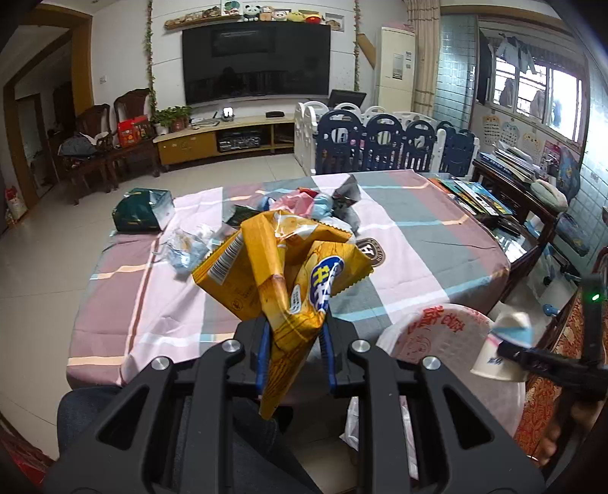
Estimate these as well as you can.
Which one is more in the foreground, the spot at pixel <211, 110> or the spot at pixel <470, 140>?
Of the spot at pixel <211, 110> and the spot at pixel <470, 140>, the shallower in depth is the spot at pixel <470, 140>.
How far into the scene is the spot at pixel <418, 106>, counting from the camera?
The depth of the spot at pixel <418, 106> is 2.29 meters.
Which is closest to the camera between the spot at pixel <283, 169> and the spot at pixel <428, 342>?
Of the spot at pixel <283, 169> and the spot at pixel <428, 342>, the lower depth value goes to the spot at pixel <428, 342>.
Quick one: the spot at pixel <388, 98> or the spot at pixel <374, 273>, which is farther out from the camera?
Between the spot at pixel <388, 98> and the spot at pixel <374, 273>, the one that lies farther from the camera is the spot at pixel <388, 98>.
The spot at pixel <283, 169> and the spot at pixel <428, 342>: distance?
Measured in 3D, the distance from the spot at pixel <283, 169> to the spot at pixel <428, 342> is 1.97 meters.
